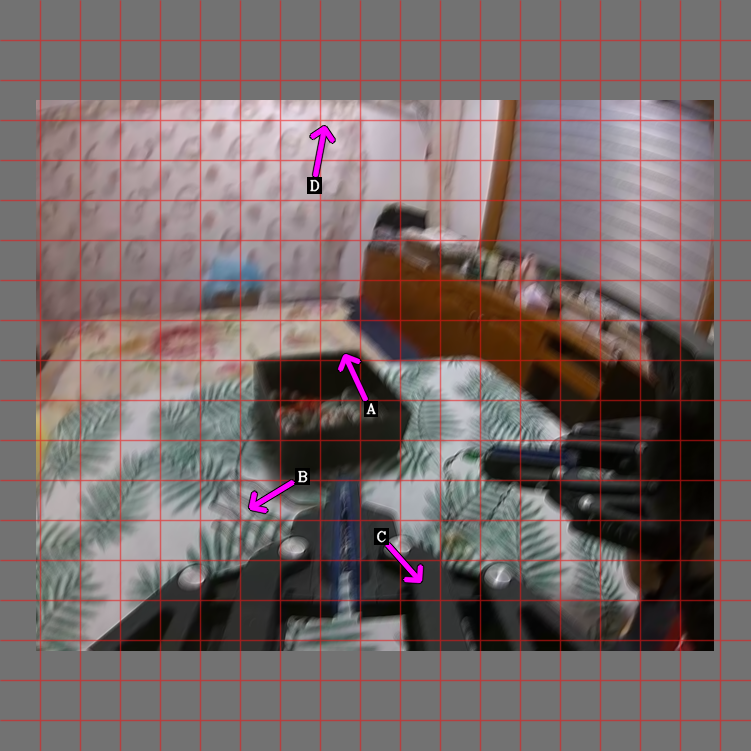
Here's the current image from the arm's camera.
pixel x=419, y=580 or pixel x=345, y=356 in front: pixel x=419, y=580
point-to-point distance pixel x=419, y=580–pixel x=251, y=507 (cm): 22
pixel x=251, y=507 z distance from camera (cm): 24
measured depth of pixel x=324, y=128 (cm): 168
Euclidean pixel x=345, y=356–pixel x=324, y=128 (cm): 212
